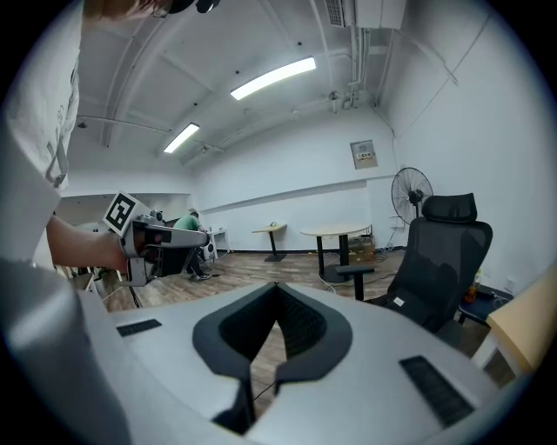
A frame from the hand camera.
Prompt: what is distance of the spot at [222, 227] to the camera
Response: 3.76 m

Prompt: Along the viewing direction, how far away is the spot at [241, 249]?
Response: 3.57 m

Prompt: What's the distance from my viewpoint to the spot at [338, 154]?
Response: 2.32 m

